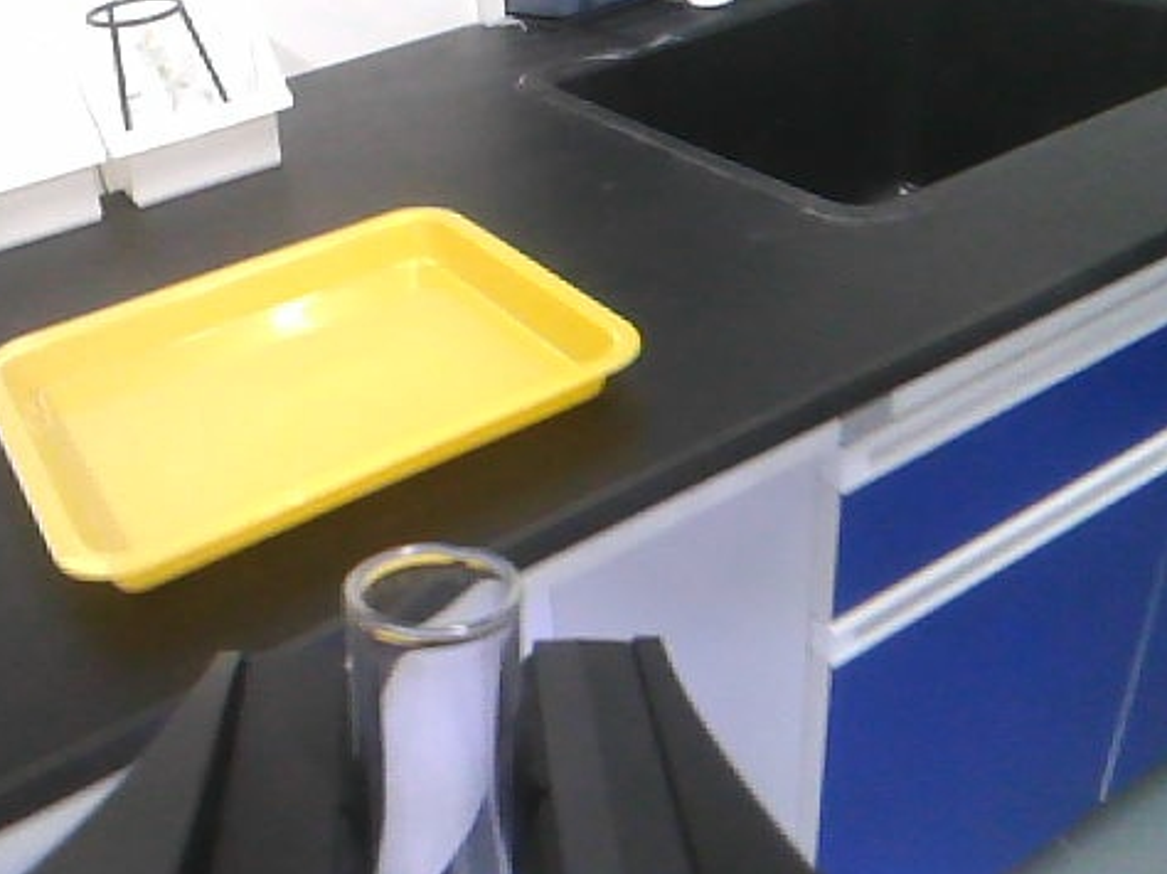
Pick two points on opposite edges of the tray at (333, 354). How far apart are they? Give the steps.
Real size: about 32.9 cm
Endpoints: (23, 489), (539, 266)
Size in pixels = sqrt((539 - 23)^2 + (489 - 266)^2) = 562 px
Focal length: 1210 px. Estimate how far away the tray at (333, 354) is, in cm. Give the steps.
Distance from the camera = focal length * real size / size in pixels = 1210 * 32.9 / 562 = 70.8 cm
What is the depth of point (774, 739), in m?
0.843
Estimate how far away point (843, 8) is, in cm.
125.6
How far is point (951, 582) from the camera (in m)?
0.867
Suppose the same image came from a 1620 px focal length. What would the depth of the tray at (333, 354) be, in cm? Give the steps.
Distance from the camera = focal length * real size / size in pixels = 1620 * 32.9 / 562 = 94.8 cm
